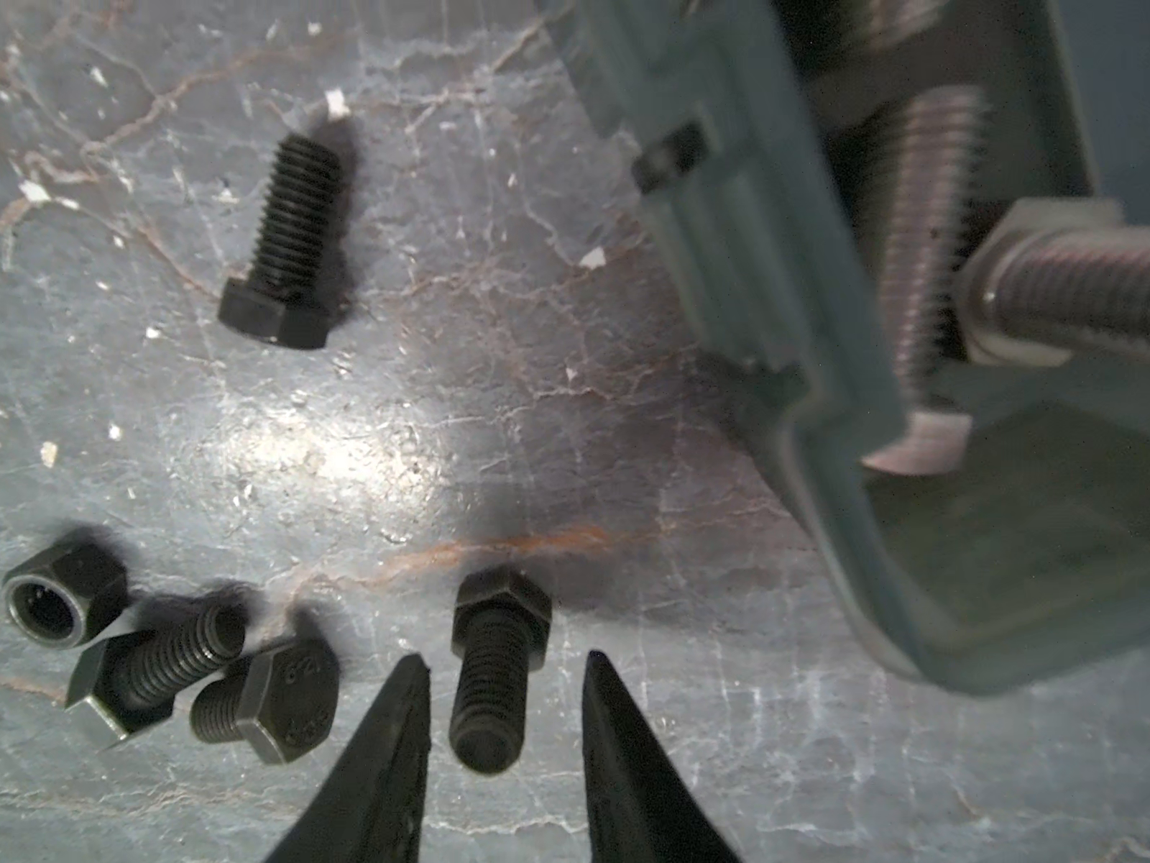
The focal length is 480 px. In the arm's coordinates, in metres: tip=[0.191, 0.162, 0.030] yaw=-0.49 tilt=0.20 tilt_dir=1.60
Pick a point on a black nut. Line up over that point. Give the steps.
Black nut: at (60, 595)
Going straight down, the gripper lands at: (501, 690)
Gap right in the image ~ -0.101 m
Gap up in the image ~ 0.007 m
Image right, in the arm's axes = (cos(yaw), sin(yaw)) = (cos(-0.49), sin(-0.49)) = (0.882, -0.471)
Image up, in the arm's axes = (-sin(yaw), cos(yaw)) = (0.471, 0.882)
Move = gap right * image right + gap up * image up = -0.101 * (0.882, -0.471) + 0.007 * (0.471, 0.882) = (-0.086, 0.054) m
Goal = tip + move = (0.191, 0.162) + (-0.086, 0.054) = (0.105, 0.216) m
Distance to move = sqrt((-0.086)**2 + 0.054**2) = 0.102 m
Lined up before moving (within 0.02 m)? 0.102 >= 0.02, so no
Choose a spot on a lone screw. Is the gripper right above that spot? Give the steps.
Lone screw: at (286, 239)
Going straight down, the gripper lands at: (501, 690)
Gap right in the image ~ -0.037 m
Gap up in the image ~ 0.079 m
Image right, in the arm's axes = (cos(yaw), sin(yaw)) = (cos(-0.49), sin(-0.49)) = (0.882, -0.471)
Image up, in the arm's axes = (-sin(yaw), cos(yaw)) = (0.471, 0.882)
Move = gap right * image right + gap up * image up = -0.037 * (0.882, -0.471) + 0.079 * (0.471, 0.882) = (0.005, 0.087) m
Goal = tip + move = (0.191, 0.162) + (0.005, 0.087) = (0.196, 0.249) m
Distance to move = sqrt(0.005**2 + 0.087**2) = 0.087 m
Lined up (within 0.02 m)? 0.087 >= 0.02, so no
